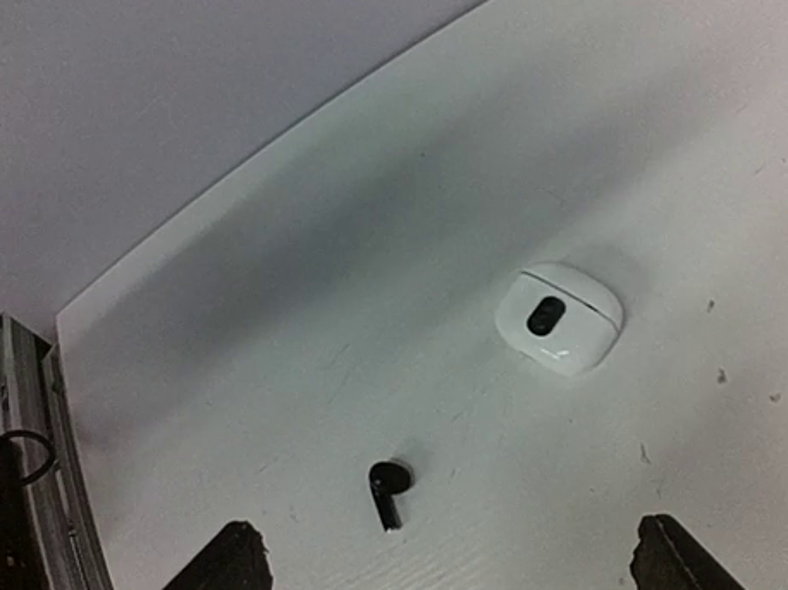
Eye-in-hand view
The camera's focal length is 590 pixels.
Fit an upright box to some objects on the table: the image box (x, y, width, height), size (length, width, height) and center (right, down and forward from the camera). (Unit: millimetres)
- white earbud case: [496, 263, 127, 114]; [50, 42, 24]; [74, 14, 255] mm

